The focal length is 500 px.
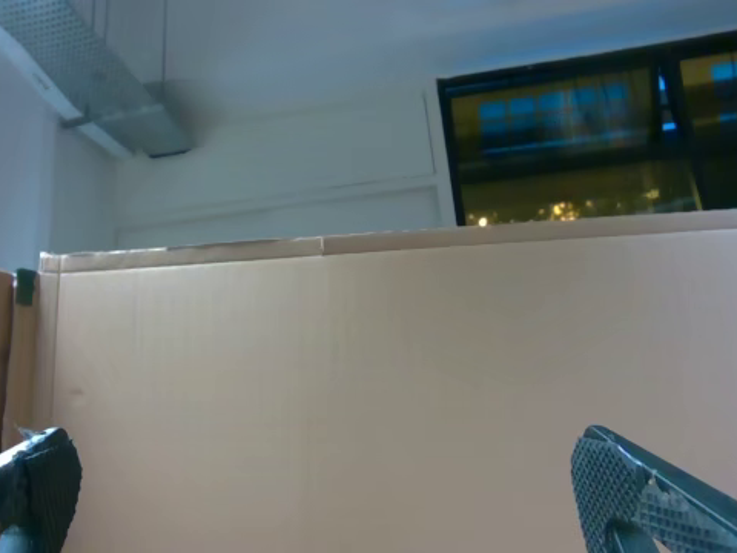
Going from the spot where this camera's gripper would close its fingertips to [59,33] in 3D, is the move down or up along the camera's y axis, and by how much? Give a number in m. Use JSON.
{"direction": "up", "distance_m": 1.102}

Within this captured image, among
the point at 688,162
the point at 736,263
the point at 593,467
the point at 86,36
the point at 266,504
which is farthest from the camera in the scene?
the point at 688,162

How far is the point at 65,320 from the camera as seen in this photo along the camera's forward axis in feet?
2.808

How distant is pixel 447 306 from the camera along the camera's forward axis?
0.851 m

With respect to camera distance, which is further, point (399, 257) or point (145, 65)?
point (145, 65)

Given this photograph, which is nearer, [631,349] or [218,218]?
[631,349]

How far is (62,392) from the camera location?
82.7 cm

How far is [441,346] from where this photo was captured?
2.740ft

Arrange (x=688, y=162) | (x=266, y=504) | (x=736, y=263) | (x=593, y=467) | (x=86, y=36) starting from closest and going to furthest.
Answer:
(x=593, y=467) < (x=266, y=504) < (x=736, y=263) < (x=86, y=36) < (x=688, y=162)

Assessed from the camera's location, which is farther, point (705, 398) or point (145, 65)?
point (145, 65)

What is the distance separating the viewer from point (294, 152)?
2.936 m

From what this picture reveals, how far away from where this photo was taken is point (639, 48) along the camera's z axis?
107.79 inches

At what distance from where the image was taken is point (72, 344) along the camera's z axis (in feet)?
2.776

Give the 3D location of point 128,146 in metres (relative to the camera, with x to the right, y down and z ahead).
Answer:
(-1.485, -0.802, 2.954)

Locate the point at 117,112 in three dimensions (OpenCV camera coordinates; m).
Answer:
(-1.382, -0.901, 2.624)

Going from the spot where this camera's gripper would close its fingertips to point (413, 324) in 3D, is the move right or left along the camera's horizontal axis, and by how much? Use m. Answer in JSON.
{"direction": "right", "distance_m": 0.083}

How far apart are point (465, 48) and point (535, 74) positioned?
43.7 centimetres

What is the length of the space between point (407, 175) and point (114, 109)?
164.9 centimetres

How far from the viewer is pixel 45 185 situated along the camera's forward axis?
8.038 feet

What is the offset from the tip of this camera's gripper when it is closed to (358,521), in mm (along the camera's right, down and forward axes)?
(-8, 347, 677)

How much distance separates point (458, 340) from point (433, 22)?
2.184 meters

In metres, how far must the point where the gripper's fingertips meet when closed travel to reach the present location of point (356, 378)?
0.743

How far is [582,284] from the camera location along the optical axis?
854 millimetres

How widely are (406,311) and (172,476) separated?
0.475 metres

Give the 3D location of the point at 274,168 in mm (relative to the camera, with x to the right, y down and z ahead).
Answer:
(-566, -645, 2932)

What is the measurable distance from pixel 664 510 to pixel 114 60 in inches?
107.30

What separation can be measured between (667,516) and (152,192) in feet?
10.820
